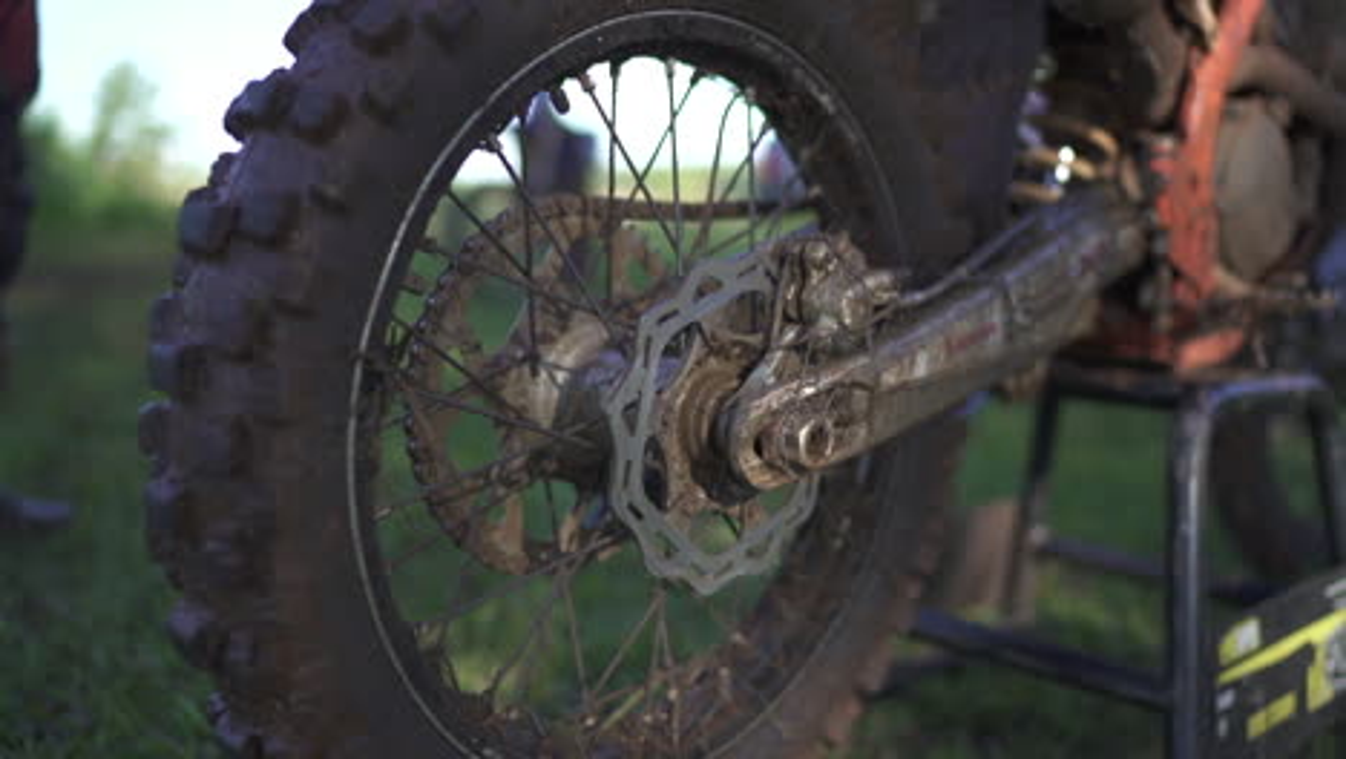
(1) How far does the camera sit from the brake rotor?
Solution: The depth is 1.32 metres.
(2) Please estimate the real-world length of the brake rotor, taking its longest visible dimension.
Solution: 0.21 metres or so.
